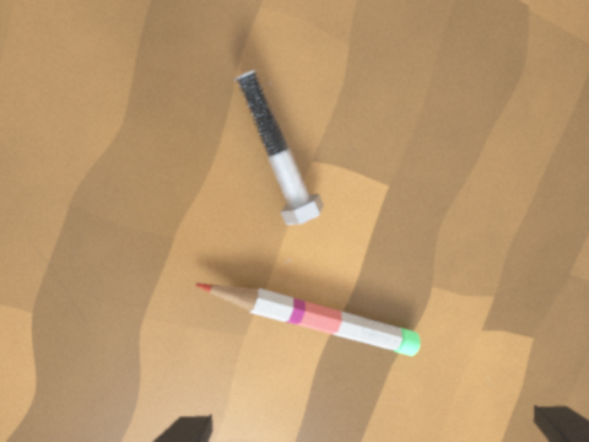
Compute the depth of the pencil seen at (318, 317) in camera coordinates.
16.3 centimetres.
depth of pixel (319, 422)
18.2 centimetres.
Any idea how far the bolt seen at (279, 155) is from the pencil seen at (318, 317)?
5.8 centimetres.
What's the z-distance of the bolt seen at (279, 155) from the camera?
14.7 centimetres.
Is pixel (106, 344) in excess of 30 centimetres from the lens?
Nope.
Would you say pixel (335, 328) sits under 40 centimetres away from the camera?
Yep.
